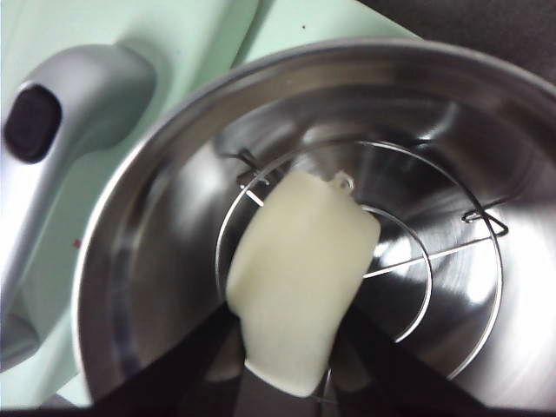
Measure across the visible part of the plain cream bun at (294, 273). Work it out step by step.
Actual size ≈ 3.4 cm
Opposite edges: (236, 250), (353, 298)
Apparent size = √((353 − 236)² + (298 − 250)²) = 126 px
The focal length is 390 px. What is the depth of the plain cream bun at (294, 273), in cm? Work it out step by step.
Depth = focal length × actual size ÷ apparent size = 390 × 3.4 ÷ 126 = 10.5 cm
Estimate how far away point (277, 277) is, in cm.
10.5
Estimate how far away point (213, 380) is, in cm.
8.4
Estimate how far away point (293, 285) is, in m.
0.104
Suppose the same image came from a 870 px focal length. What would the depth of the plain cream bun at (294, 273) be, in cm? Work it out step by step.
Depth = focal length × actual size ÷ apparent size = 870 × 3.4 ÷ 126 = 23.5 cm
